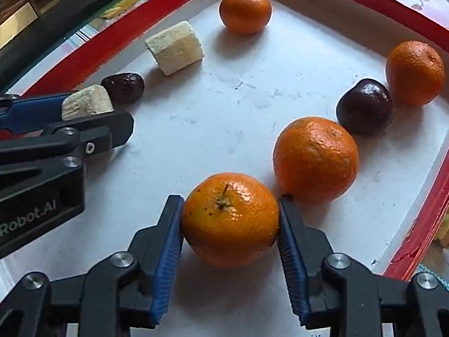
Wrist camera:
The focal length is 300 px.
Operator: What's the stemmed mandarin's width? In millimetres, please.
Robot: ~35 millimetres
